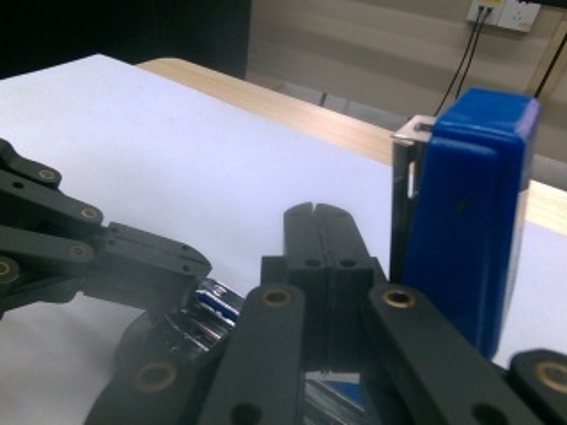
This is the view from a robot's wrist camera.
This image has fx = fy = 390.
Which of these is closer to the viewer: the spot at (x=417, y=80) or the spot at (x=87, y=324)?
The spot at (x=87, y=324), by the look of it.
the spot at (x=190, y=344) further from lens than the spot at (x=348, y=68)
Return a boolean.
False
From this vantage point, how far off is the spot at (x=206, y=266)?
14.9 cm from the camera.
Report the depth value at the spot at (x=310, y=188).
Roughly 26.8 cm.
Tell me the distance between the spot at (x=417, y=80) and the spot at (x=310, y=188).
approx 117.0 cm
